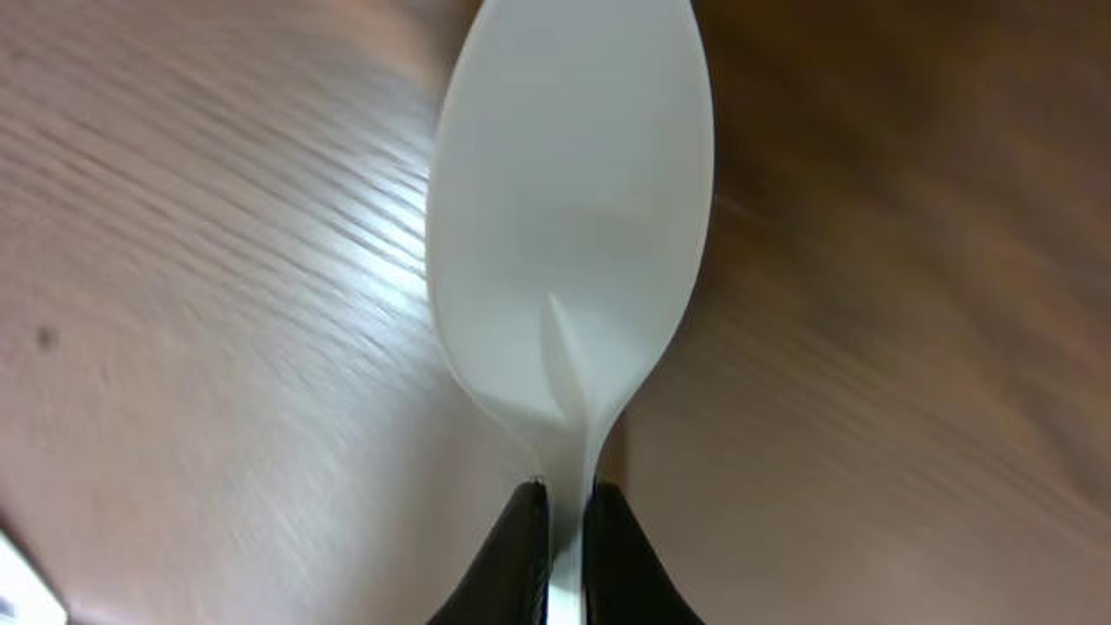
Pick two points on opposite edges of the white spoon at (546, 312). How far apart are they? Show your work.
Real size ≈ 4.1 cm
Edges: (433, 312), (683, 312)
Size in the image = 683 − 433 = 250 px
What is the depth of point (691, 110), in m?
0.077
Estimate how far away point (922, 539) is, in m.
0.131
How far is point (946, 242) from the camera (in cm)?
9.1
